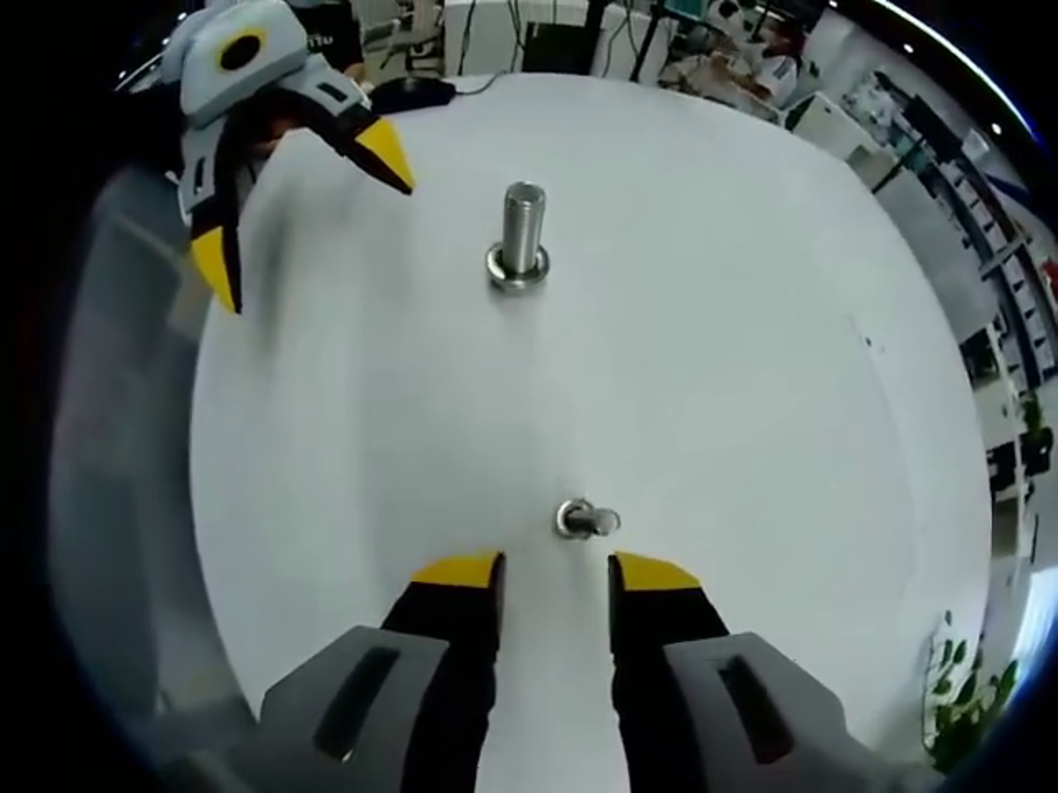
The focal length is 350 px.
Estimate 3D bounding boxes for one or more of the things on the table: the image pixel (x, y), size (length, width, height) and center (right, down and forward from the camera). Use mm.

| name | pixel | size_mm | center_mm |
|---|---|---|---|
| silver metal bolt | [518, 261] | [34, 24, 66] | [-6, -77, 169] |

